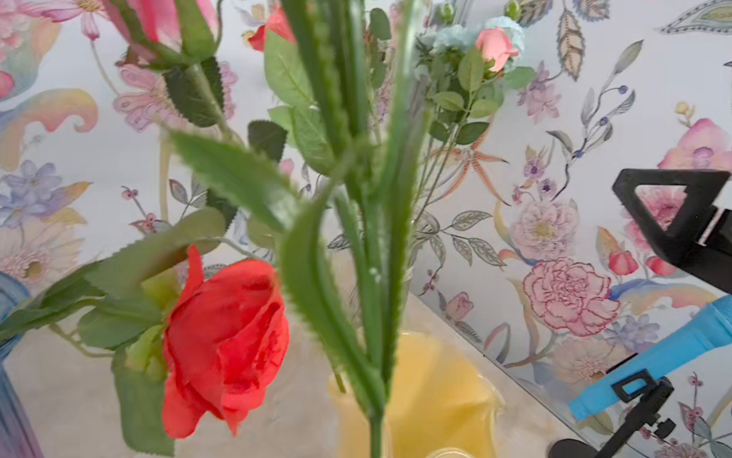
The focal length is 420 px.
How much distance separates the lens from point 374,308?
0.313 feet

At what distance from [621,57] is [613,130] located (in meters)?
0.100

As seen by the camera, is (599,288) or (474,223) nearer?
(599,288)

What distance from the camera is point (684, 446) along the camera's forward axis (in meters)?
0.645

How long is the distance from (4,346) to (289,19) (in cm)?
28.9

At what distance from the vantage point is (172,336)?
193 mm

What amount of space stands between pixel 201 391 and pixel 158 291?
0.053 m

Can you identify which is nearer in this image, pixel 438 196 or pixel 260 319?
pixel 260 319

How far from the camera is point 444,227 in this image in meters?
0.908

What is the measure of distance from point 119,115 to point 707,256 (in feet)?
1.922

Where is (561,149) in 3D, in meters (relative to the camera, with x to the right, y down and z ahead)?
(0.338, -0.125, 0.738)

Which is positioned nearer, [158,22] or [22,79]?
[158,22]

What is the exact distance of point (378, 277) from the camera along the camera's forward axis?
0.095m

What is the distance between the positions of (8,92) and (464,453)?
520 millimetres

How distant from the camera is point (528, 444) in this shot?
618 millimetres

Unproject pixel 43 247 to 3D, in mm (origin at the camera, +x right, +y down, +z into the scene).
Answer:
(-390, 23, 522)

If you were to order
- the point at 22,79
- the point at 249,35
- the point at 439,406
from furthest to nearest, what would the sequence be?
the point at 249,35
the point at 22,79
the point at 439,406

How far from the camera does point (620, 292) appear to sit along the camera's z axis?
691 mm

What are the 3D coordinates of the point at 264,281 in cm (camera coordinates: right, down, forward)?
(-5.0, 2.5, 20.9)

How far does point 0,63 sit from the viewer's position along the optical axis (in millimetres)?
424

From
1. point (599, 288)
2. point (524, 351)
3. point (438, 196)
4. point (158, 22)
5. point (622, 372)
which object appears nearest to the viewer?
point (158, 22)

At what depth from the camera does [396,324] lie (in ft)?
0.314

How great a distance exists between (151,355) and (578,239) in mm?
711
